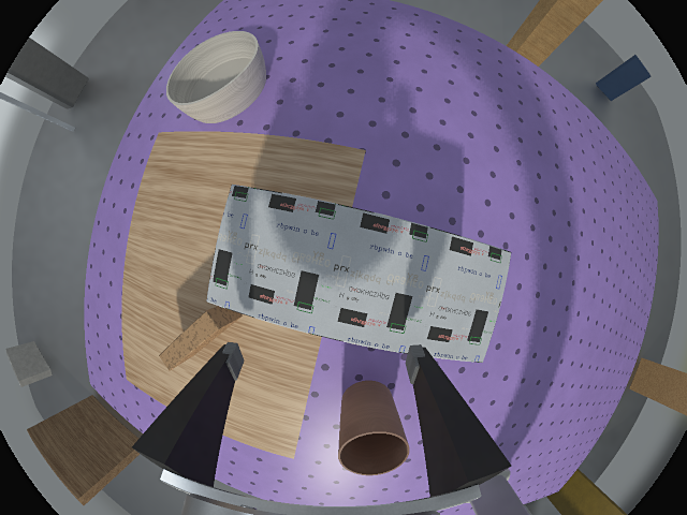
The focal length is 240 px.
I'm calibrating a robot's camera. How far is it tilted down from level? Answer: Approx. 89 degrees
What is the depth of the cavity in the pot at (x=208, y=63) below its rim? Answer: Approx. 4.7 centimeters
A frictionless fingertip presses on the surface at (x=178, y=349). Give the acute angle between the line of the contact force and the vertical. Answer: Approx. 0 degrees
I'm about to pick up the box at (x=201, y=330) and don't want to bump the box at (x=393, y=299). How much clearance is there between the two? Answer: Approx. 2.8 centimeters
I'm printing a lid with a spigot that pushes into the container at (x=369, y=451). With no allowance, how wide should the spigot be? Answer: Approx. 5.2 centimeters
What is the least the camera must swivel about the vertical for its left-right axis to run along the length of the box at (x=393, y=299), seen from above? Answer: Approx. 13 degrees
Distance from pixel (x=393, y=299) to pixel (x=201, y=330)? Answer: Approx. 16.0 centimeters
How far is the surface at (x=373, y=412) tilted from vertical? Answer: Approx. 0 degrees
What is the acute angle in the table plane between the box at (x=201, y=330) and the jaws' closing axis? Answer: Approx. 37 degrees
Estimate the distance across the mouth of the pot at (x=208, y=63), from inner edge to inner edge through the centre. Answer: Approx. 11.3 centimeters
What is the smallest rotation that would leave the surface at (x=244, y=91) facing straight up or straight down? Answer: Approx. 86 degrees
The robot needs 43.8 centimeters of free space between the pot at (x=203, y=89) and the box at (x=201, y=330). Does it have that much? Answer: No
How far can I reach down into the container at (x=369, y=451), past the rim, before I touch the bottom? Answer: Approx. 7.9 centimeters
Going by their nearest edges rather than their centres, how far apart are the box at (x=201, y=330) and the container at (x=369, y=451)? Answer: Approx. 12.9 centimeters
